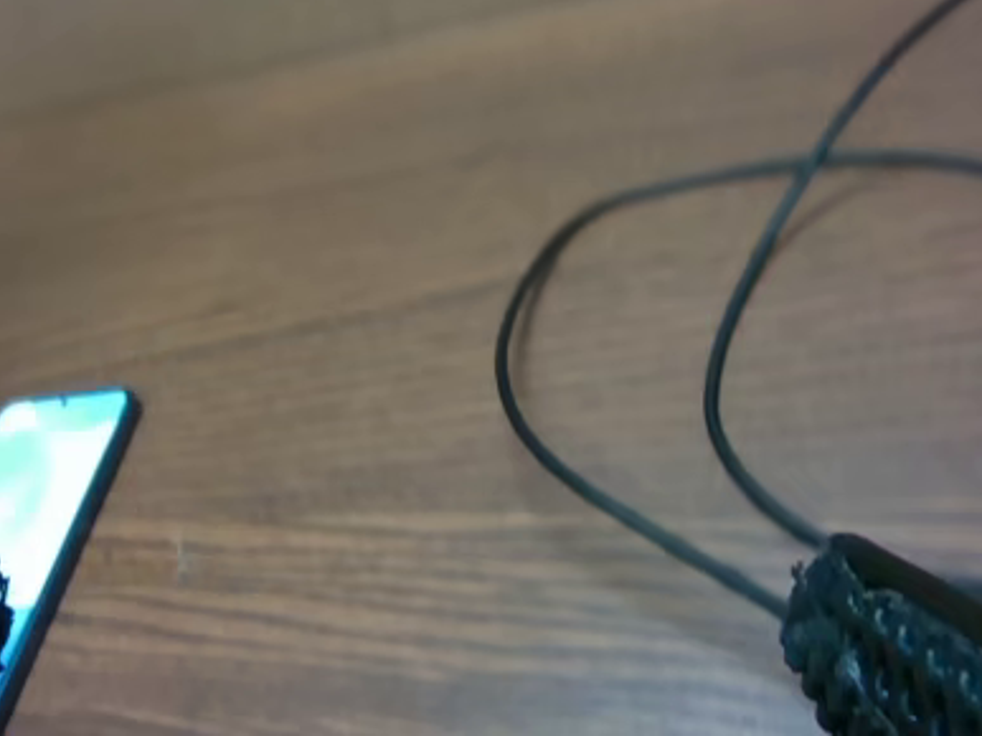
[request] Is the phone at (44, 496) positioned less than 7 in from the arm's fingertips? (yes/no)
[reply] No
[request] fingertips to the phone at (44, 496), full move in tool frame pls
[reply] 6.0 in left, 5.9 in down, 7.6 in forward
